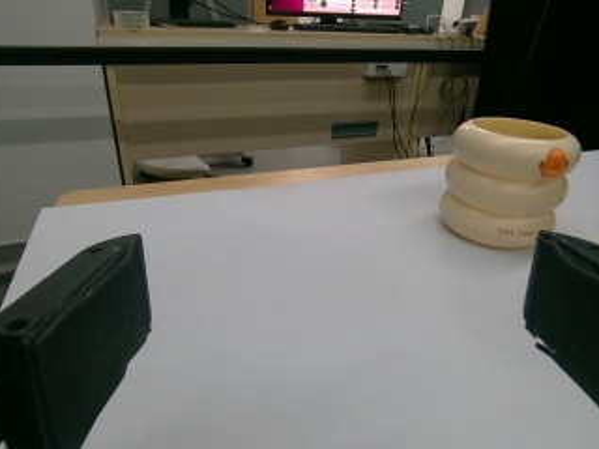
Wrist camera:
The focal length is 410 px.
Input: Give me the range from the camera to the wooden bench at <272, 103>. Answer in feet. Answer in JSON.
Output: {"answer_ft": 4.9}
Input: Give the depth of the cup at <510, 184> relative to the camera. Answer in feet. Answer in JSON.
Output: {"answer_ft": 1.1}
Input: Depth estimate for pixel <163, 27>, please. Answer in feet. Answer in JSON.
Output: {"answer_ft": 4.4}
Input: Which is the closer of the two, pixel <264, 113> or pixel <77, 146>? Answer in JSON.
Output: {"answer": "pixel <77, 146>"}
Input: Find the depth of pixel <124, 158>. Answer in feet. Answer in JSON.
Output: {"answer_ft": 4.5}
